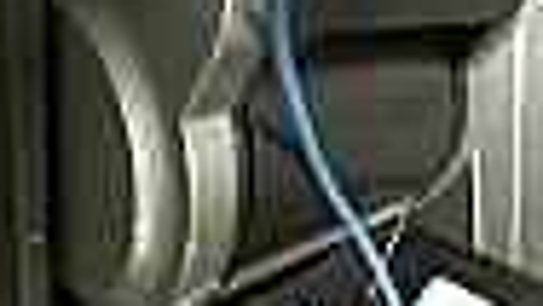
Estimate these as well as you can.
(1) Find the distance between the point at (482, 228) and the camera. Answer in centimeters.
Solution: 162.4
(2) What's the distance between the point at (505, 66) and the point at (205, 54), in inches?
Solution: 46.3
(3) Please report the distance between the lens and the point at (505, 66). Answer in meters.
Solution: 1.167
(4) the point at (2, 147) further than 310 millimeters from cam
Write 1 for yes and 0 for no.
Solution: 0
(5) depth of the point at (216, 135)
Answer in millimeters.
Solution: 133
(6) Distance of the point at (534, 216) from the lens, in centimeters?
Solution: 144.4
